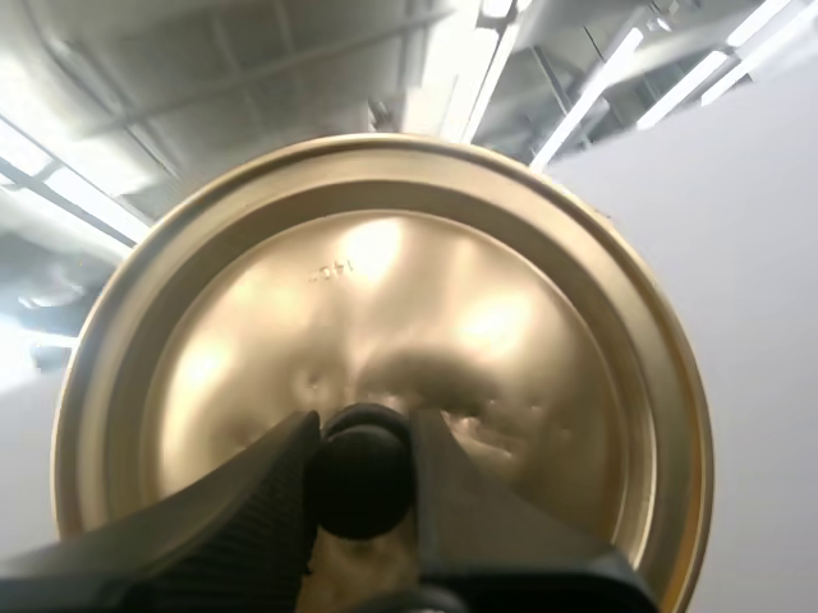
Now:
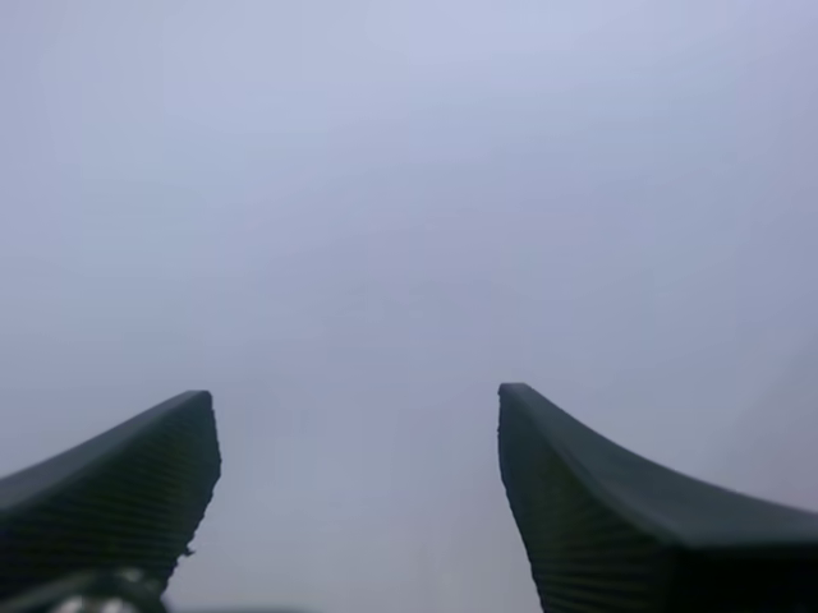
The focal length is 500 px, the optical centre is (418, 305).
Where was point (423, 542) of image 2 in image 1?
out of view
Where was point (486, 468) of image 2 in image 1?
out of view
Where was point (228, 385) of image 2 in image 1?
out of view
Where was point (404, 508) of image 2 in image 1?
out of view
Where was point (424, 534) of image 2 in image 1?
out of view
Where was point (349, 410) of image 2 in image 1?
out of view
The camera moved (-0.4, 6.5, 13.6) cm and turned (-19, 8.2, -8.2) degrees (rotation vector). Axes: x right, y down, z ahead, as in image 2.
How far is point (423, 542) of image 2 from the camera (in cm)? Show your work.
Same point in image 1: out of view, so can't triangulate
Depth ≈ 33.4 cm
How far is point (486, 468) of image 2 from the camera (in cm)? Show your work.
Same point in image 1: out of view, so can't triangulate
Depth ≈ 33.0 cm
